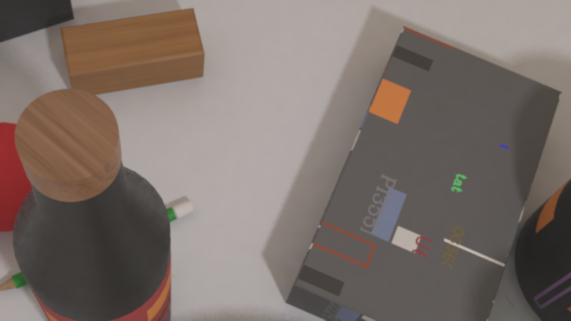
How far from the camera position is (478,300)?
46.6 cm

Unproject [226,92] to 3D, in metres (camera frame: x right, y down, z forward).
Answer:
(-0.035, -0.040, 0.539)

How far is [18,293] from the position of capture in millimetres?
480

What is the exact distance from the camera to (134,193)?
32.7 cm

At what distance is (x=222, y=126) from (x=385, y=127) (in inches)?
3.79

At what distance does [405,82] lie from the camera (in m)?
0.510

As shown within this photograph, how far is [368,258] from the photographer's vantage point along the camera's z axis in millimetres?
468

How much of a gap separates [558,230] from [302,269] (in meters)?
0.128

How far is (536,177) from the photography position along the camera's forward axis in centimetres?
54.0

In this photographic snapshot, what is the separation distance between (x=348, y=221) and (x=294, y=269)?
0.048 m

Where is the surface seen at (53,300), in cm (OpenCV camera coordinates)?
(-8.7, 5.3, 34.3)

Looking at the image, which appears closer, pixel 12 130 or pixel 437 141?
pixel 12 130

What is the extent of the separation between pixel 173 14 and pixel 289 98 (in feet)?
0.274

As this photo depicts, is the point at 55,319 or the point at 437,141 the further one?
the point at 437,141

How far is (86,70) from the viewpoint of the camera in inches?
19.71

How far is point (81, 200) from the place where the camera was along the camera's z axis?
28.2 centimetres
